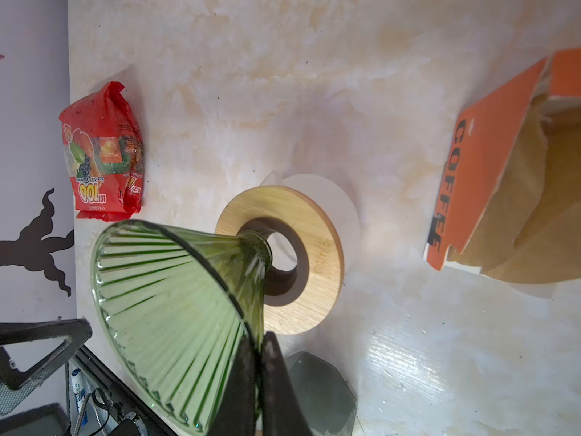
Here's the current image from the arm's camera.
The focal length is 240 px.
Euclidean point (522, 170)–point (299, 75) (mm): 190
direct distance point (302, 257)–point (449, 57) (mm): 182
point (302, 257) farther than point (286, 375) by (mm): 86
point (522, 170) z distance from camera (mm): 119
distance camera to point (520, 54) (mm): 185
closer to viewer point (299, 75) vs point (77, 123): point (299, 75)
line length point (77, 123) to point (520, 54) (mm): 480
point (449, 57) observed depth (mm): 199
